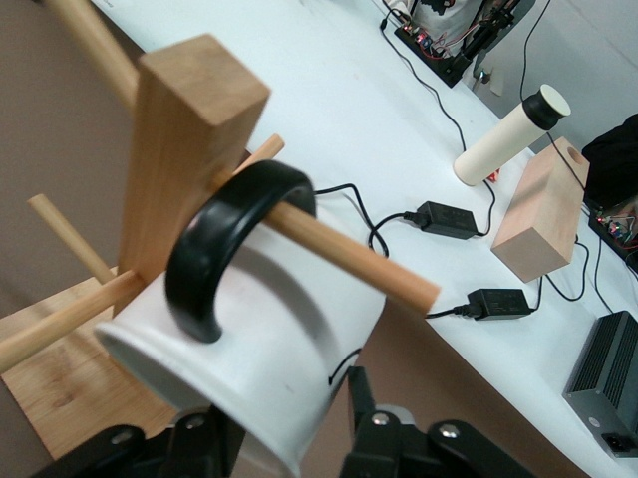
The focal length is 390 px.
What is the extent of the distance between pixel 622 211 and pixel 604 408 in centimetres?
87.4

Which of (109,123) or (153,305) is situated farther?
(109,123)

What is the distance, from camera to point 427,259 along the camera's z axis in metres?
0.62

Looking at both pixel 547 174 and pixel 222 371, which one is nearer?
pixel 222 371

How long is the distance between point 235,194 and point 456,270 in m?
0.60

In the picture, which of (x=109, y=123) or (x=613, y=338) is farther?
(x=613, y=338)

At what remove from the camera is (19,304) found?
13.29 inches

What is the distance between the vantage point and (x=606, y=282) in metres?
0.87

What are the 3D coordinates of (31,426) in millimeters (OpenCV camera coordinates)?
(-230, 145, 303)

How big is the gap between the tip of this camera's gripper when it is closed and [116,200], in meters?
0.35

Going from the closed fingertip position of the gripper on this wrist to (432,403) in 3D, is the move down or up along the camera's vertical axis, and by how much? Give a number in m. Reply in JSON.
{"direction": "down", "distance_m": 0.144}

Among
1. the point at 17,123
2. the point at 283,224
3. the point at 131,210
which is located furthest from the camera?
the point at 17,123

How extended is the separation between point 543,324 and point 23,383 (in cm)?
74.8

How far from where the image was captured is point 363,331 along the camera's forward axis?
0.517 feet

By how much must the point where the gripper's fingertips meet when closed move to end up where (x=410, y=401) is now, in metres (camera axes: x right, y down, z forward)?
(0.120, 0.136, 0.315)

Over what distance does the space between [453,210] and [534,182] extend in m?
0.27

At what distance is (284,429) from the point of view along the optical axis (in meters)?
0.12

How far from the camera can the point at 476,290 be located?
64.8cm

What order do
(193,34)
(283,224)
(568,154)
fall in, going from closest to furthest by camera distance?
(283,224)
(193,34)
(568,154)

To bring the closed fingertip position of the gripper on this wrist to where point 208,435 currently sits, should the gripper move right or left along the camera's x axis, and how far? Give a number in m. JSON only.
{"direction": "left", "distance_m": 0.022}

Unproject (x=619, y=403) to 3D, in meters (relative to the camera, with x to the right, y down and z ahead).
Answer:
(0.464, 0.251, 0.598)

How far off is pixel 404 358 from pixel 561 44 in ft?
6.03

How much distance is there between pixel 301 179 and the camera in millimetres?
116

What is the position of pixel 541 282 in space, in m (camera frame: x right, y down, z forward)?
(0.427, 0.076, 0.747)

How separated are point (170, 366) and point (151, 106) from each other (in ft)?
0.23

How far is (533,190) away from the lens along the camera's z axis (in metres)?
0.78

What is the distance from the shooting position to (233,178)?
11.0 cm
